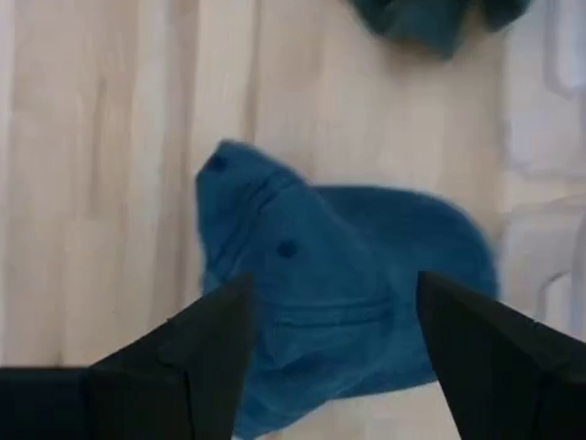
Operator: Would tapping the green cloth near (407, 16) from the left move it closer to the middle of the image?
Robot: No
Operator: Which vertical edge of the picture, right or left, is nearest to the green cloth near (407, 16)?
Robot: Right
